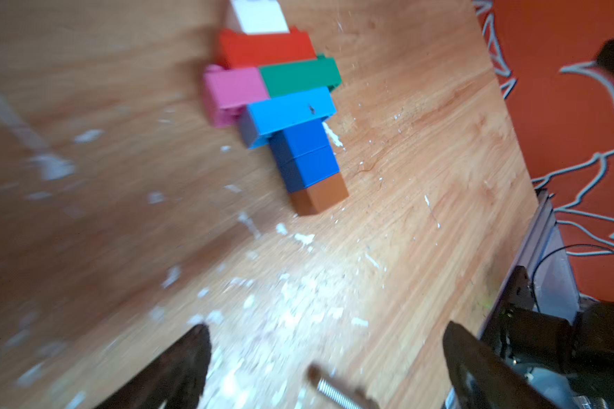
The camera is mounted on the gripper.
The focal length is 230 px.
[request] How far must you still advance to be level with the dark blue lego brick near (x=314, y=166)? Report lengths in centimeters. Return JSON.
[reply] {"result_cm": 9.6}
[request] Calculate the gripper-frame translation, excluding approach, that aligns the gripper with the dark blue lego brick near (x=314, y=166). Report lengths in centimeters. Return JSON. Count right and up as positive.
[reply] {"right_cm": -0.7, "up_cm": 3.5}
